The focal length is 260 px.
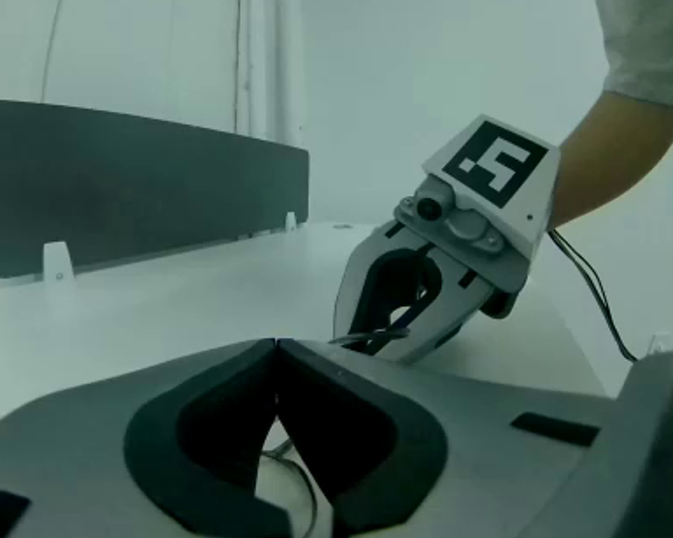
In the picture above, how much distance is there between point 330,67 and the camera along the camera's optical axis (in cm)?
78.3

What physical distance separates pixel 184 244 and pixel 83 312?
0.271 m

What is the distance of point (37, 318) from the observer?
17.3cm

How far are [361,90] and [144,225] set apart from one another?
2.682ft

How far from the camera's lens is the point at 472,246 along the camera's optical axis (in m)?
0.144

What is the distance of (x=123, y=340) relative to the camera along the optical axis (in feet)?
0.624

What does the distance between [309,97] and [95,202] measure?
80.7cm

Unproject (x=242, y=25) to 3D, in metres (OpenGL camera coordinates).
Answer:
(-0.252, 0.733, -0.553)

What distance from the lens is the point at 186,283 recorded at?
0.333m

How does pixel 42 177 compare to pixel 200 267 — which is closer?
pixel 42 177

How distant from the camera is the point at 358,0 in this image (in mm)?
688

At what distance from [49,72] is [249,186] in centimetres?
49.5

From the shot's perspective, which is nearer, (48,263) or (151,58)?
(48,263)

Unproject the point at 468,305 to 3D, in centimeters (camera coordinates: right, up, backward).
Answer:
(6.6, -2.0, -13.4)

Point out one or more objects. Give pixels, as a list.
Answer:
- thin wire (314,505)

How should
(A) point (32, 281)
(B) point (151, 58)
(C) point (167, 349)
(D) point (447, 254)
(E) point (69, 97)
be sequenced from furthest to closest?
(B) point (151, 58)
(E) point (69, 97)
(A) point (32, 281)
(C) point (167, 349)
(D) point (447, 254)

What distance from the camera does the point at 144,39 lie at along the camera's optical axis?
1.114 ft

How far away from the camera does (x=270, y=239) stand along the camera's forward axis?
25.71 inches
